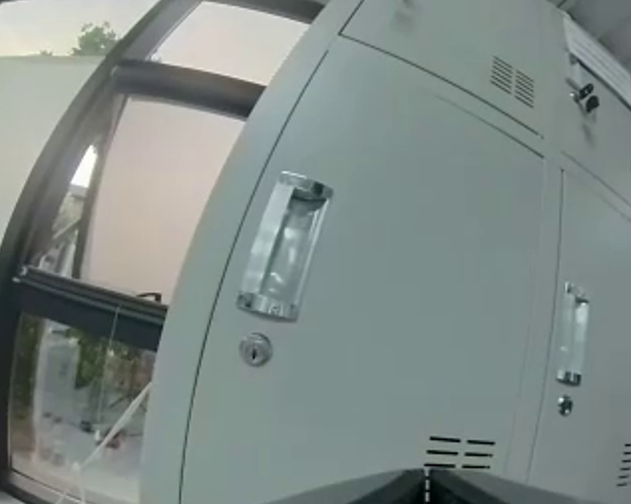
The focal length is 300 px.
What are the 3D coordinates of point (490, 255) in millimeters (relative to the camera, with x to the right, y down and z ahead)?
(153, -2, 239)

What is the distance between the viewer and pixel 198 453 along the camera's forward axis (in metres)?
0.18

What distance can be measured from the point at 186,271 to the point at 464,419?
0.24 m

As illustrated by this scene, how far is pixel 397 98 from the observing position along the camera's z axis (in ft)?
0.92

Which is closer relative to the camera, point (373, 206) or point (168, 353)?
point (168, 353)

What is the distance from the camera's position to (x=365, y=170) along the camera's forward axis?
0.25 metres

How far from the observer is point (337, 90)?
27.5 centimetres

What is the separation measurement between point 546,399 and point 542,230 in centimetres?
17.7

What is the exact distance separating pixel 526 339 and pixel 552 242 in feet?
0.38

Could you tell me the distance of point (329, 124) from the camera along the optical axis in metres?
0.26

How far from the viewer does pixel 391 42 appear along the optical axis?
0.995 ft

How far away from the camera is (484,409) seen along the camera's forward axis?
0.20 meters

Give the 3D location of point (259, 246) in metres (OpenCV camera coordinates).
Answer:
(-0.040, -0.005, 0.227)

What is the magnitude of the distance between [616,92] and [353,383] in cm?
67.4

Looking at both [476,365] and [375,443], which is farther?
[476,365]

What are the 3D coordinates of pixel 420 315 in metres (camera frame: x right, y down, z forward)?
(0.080, 0.048, 0.219)

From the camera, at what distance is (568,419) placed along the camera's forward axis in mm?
195

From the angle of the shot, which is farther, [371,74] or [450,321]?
[371,74]

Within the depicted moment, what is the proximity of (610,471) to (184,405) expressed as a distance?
44.9 centimetres

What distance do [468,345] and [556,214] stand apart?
0.626ft

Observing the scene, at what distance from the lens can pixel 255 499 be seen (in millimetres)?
174
